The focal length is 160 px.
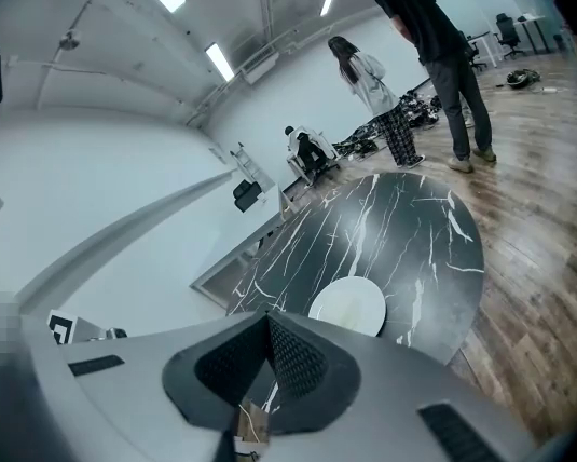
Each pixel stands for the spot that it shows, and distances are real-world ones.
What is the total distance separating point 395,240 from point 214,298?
1447 mm

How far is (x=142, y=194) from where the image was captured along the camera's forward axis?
112.1 centimetres

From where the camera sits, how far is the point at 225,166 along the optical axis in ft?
11.432

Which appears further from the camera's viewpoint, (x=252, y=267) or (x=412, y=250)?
(x=252, y=267)

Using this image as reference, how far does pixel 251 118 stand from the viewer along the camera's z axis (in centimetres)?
366.4

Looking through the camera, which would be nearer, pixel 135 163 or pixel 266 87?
pixel 135 163

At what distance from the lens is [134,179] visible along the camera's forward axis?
110.3 cm

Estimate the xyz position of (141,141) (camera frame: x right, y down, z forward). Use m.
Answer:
(-1.842, -1.154, 1.439)

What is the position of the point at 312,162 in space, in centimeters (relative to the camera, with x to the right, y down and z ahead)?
(46.1, -127.7, 293.0)

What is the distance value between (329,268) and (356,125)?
15.271 feet

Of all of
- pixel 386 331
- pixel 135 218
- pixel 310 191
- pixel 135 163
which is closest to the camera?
pixel 386 331

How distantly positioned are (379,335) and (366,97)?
6.382 feet

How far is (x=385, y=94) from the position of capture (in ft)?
3.811

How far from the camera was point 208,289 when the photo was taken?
51.56 inches

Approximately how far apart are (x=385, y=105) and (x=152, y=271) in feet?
8.180

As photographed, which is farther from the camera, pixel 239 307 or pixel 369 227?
pixel 239 307

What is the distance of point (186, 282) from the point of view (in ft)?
3.883

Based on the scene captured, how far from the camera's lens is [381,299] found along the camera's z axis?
262mm

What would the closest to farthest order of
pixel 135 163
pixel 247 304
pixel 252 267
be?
pixel 247 304 → pixel 252 267 → pixel 135 163

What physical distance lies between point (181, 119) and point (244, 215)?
10.162ft

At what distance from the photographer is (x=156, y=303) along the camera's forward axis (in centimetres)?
86.1

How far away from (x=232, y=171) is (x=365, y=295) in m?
4.044

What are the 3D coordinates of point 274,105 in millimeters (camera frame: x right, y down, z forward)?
(-283, -3203, 3537)
